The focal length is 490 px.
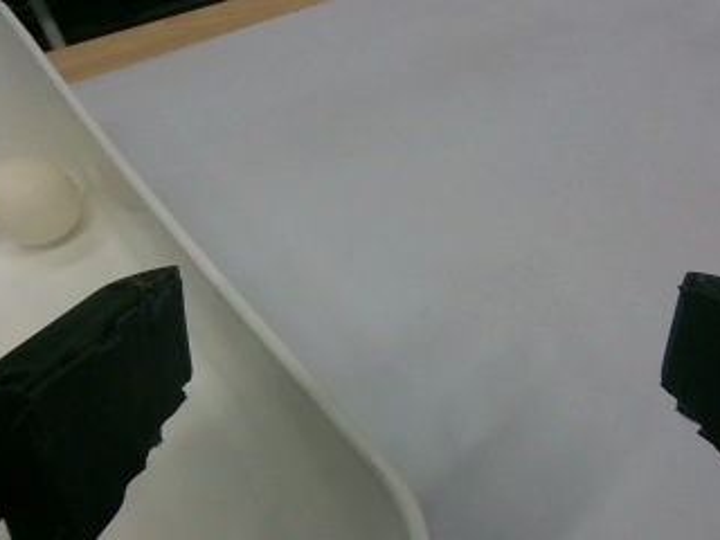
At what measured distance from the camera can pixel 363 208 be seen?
0.264m

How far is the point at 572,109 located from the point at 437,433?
0.819ft

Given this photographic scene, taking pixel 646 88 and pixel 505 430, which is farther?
pixel 646 88

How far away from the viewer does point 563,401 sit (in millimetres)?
193

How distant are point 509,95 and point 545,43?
0.294 feet

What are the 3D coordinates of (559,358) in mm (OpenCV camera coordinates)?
(85, 38, 205)

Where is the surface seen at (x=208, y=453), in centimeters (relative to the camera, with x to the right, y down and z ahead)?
(-5.5, 6.7, 18.1)

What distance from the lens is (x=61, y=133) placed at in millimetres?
245

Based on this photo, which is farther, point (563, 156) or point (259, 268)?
point (563, 156)

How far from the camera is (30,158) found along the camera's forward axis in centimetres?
23.3

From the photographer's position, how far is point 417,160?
28.9 cm

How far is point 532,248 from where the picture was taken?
0.245 m

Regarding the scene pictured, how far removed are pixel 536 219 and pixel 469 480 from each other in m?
0.144

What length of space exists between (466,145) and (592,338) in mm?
144

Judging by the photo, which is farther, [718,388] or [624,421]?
[624,421]

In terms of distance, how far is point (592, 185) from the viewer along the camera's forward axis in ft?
0.905

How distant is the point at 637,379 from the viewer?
0.653 ft
